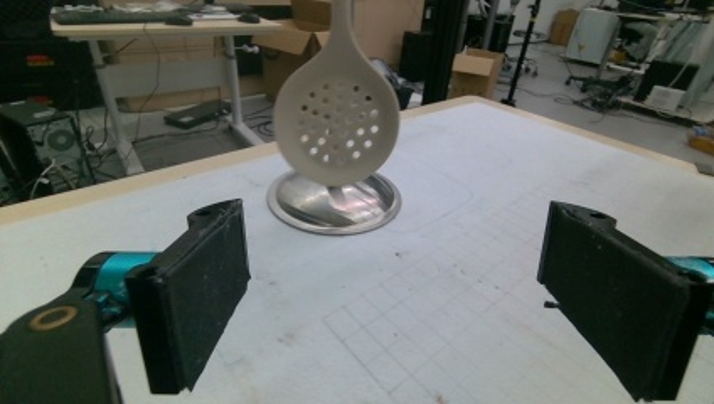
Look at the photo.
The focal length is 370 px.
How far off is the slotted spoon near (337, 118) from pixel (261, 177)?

Around 153mm.

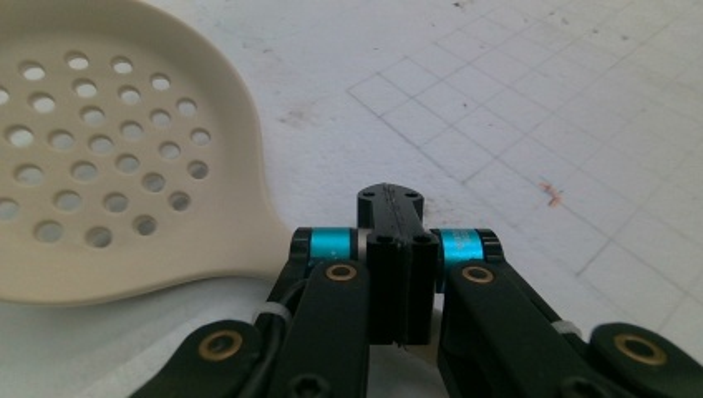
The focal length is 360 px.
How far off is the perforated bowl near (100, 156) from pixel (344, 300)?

Around 92mm.

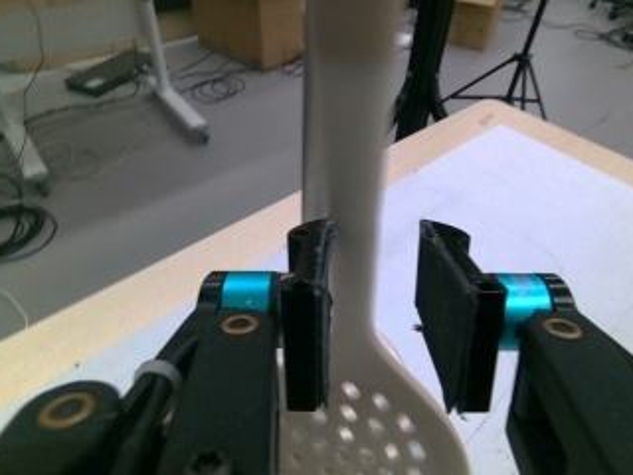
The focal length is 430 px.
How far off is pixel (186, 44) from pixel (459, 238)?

Around 2667mm.

